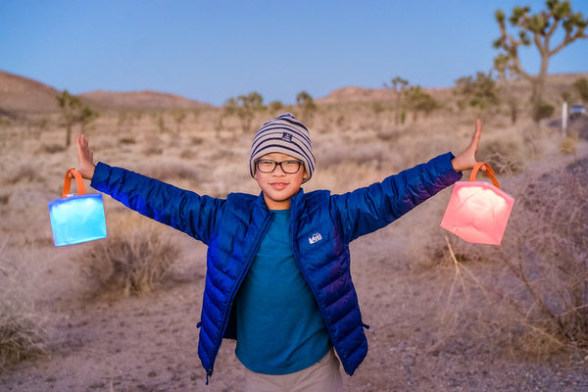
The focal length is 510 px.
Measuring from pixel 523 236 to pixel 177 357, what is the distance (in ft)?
10.0

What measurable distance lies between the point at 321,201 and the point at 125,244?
469 centimetres

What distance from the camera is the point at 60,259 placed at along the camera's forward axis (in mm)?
7461

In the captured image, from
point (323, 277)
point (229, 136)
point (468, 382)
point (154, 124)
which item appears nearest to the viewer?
point (323, 277)

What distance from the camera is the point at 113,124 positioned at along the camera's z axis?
5362cm

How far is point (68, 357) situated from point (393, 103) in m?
69.7

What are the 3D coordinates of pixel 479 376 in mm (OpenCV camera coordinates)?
(1346, 1310, 3688)

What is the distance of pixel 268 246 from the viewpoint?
212 cm

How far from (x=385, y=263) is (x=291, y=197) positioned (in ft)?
17.1

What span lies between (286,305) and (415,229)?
470 centimetres

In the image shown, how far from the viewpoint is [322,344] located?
2.17m

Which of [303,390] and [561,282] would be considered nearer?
[303,390]

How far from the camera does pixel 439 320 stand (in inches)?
192

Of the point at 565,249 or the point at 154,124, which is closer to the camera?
the point at 565,249

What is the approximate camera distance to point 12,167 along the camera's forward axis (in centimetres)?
1489

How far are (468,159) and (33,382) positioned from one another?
146 inches

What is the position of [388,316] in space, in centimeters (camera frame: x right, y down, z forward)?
(97, 123, 521)

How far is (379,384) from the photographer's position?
12.4ft

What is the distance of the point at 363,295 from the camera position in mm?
5895

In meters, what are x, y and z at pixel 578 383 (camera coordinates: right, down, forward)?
(1.87, 1.23, 3.34)

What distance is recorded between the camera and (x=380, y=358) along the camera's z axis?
426 cm

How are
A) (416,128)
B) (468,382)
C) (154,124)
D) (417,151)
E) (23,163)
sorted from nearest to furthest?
(468,382), (417,151), (23,163), (416,128), (154,124)

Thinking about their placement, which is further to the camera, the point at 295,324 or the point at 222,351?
the point at 222,351
